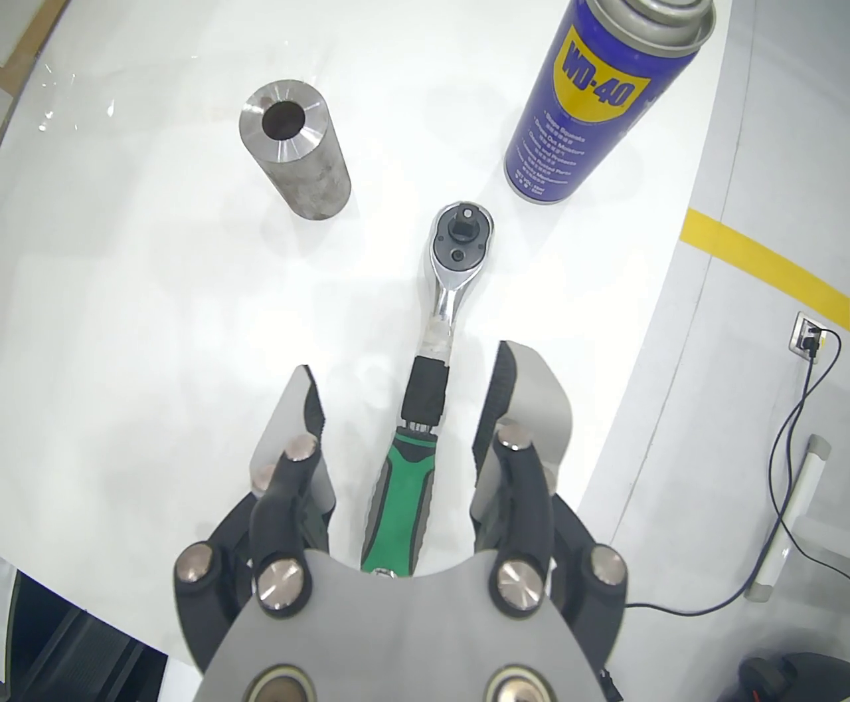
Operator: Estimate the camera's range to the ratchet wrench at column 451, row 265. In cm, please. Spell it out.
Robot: Sixteen centimetres
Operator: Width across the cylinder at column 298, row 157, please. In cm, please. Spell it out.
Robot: Four centimetres
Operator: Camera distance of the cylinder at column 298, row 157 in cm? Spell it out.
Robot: Thirteen centimetres
